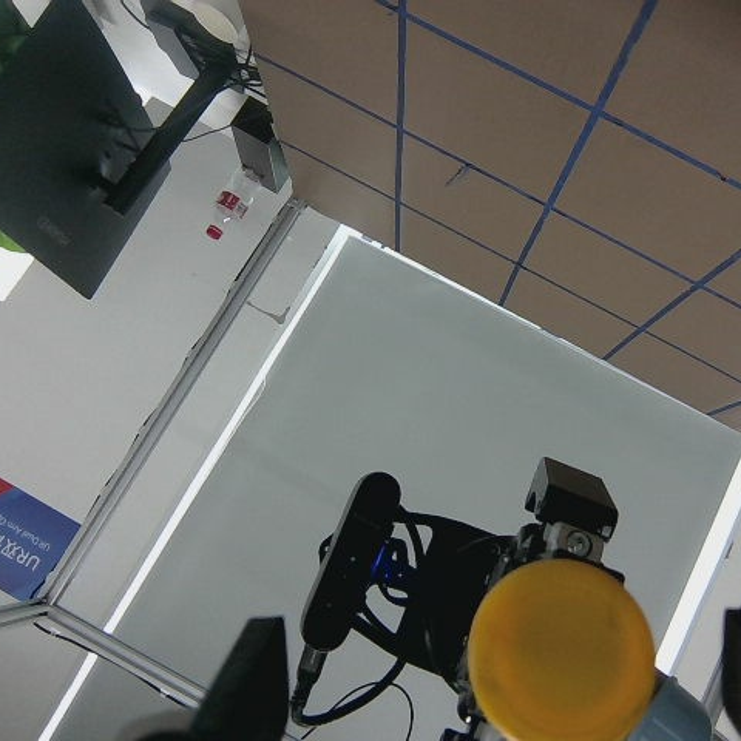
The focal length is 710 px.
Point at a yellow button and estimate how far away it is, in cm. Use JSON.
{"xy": [559, 639], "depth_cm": 14.3}
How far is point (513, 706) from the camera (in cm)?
13.8
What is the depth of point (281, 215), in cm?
143.7
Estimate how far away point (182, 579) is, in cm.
236.5
